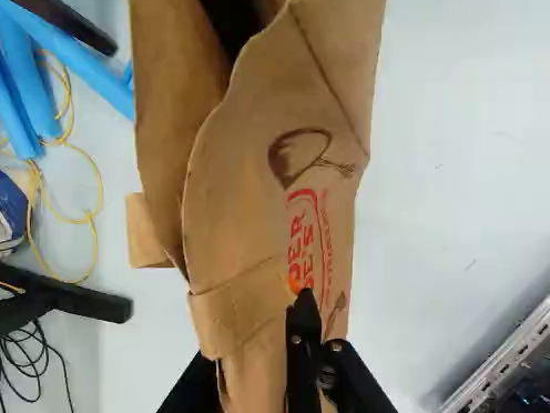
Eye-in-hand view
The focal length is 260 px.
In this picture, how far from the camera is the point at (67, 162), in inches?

approximately 28.5 inches

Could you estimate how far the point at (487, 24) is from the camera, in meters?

approximately 0.514 meters

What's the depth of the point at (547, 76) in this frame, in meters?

approximately 0.498 meters

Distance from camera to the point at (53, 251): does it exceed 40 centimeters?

yes

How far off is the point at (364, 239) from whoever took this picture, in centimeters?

approximately 58.3 centimeters

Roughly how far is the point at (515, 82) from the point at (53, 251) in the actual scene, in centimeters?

approximately 118.0 centimeters

